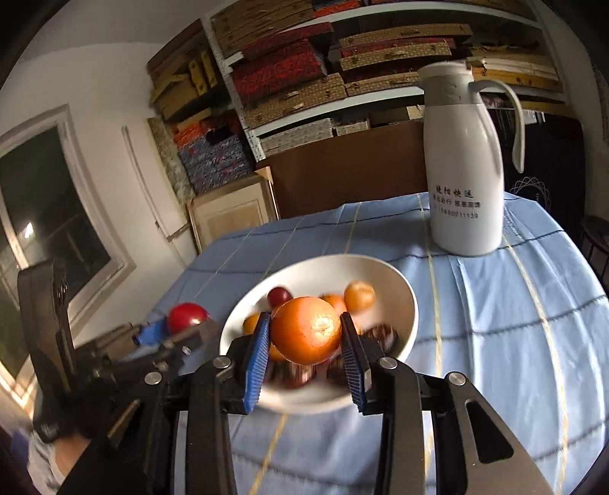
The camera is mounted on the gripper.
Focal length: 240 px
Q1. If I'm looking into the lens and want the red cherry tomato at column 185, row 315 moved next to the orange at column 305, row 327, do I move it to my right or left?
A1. left

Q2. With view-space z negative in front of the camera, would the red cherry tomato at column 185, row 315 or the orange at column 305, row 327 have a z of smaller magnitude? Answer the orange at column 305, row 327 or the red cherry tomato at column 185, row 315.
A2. the orange

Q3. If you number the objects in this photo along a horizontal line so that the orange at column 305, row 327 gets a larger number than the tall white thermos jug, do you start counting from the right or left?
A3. right

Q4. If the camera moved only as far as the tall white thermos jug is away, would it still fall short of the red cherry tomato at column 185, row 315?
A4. no

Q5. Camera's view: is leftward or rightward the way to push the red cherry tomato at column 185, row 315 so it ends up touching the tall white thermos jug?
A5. rightward

